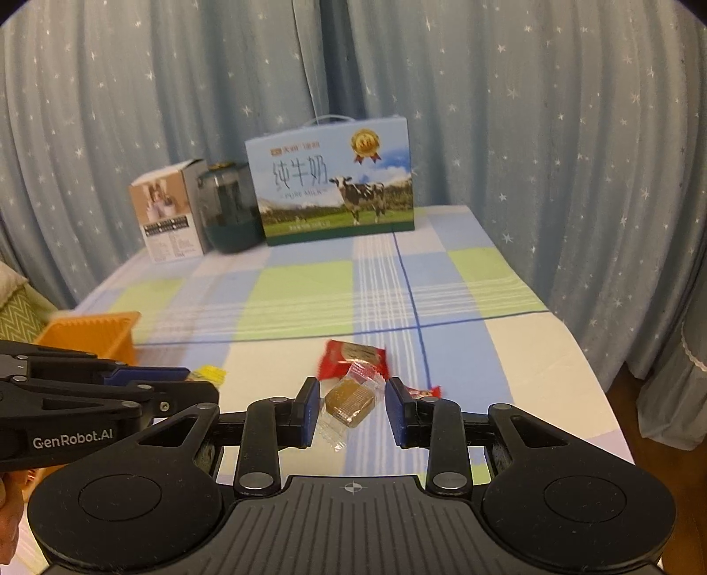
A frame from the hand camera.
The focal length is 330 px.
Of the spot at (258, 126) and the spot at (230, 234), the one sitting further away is the spot at (258, 126).
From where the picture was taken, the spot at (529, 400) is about 0.262 meters away.
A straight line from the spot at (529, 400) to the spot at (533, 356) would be 0.060 meters long.
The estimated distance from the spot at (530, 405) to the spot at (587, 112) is 0.829 meters.
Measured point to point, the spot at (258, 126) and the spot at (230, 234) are 0.347 meters apart.
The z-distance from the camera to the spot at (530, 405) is 0.257 meters.
